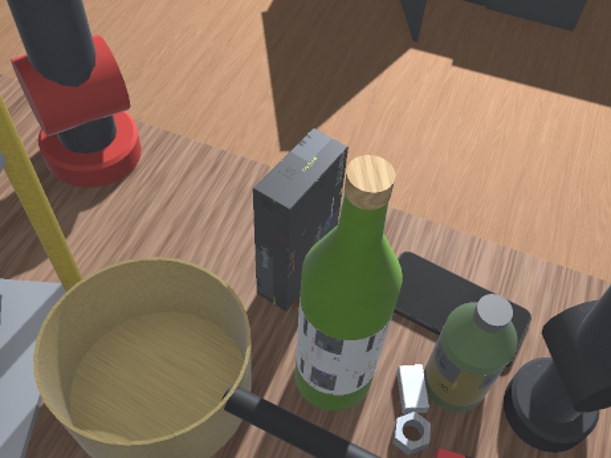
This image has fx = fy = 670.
Which is further into the scene, the point at (4, 328) or the point at (232, 412)?
The point at (4, 328)
How far into the scene is the bottle @ (349, 293), counting from the camera? [mm]
~467 millimetres
I want to know how far the point at (445, 205) is from the camera. [mm]
~1641 millimetres
The point at (320, 204) and the point at (513, 230): which one is nearer to the camera?
The point at (320, 204)
The point at (513, 230) and the bottle @ (349, 293): distance? [mm]
~1235 millimetres
Tell me the distance between the camera and the point at (414, 317). [mm]
~682 millimetres
what depth is the point at (101, 192) at
[mm]
~771 millimetres
So how far is the point at (101, 192) from the point at (414, 317)? [mm]
~372 millimetres
